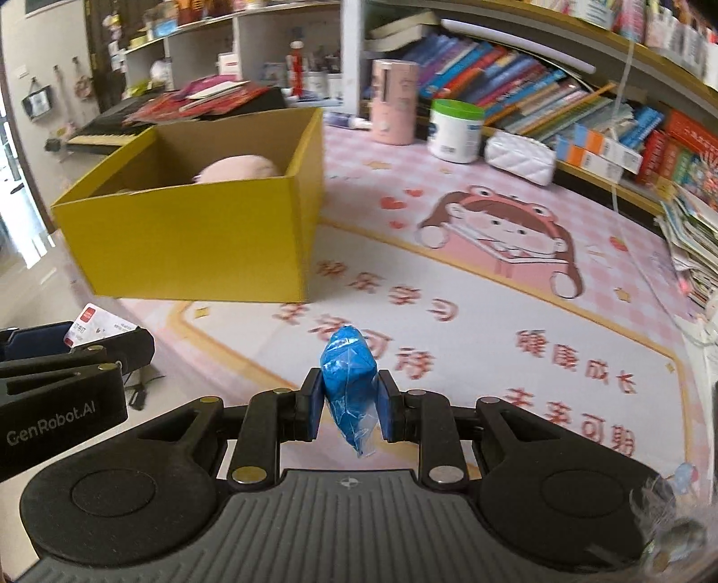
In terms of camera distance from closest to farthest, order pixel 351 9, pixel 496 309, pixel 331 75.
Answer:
pixel 496 309 → pixel 351 9 → pixel 331 75

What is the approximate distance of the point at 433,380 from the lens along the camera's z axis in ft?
0.789

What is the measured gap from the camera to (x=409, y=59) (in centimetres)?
59.6

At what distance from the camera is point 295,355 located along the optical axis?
255mm

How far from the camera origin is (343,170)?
1.617ft

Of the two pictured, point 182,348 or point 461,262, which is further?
point 461,262

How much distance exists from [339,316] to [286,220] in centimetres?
9.5

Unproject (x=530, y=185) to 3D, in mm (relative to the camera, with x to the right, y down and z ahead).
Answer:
(318, -194, 495)

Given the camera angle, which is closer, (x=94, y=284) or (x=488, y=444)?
(x=488, y=444)

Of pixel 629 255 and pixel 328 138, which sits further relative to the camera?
pixel 328 138

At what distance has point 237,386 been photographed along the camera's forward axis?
234mm

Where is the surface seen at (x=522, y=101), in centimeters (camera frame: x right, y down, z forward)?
(35.8, -40.1, 52.7)

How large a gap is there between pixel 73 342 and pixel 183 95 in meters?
0.898

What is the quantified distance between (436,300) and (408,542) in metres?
0.271

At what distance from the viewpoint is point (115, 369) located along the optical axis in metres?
0.089

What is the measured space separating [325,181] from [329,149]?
0.137 meters

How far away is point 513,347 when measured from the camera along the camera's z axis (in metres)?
0.261

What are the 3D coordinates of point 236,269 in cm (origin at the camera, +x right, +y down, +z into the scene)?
(-9.1, -2.3, 26.4)

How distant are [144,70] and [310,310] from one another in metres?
1.573

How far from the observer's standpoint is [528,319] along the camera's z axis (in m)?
0.283

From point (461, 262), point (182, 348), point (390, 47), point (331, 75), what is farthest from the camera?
point (331, 75)

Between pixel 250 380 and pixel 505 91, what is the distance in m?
0.693

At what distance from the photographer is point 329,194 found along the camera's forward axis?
1.428 feet
